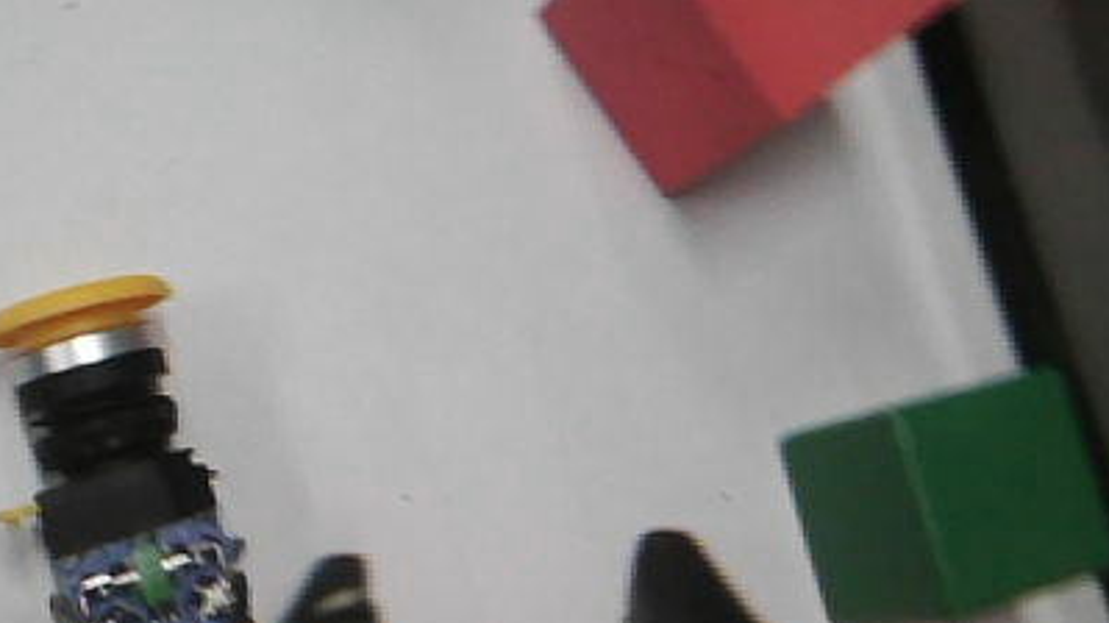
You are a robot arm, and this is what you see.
How wide does the green cube at 951,504 measure?

0.046 m.

Determine the length of the green cube at 951,504.

0.066 m.

So how far away from us is the green cube at 951,504 in this picture?

0.297 m.

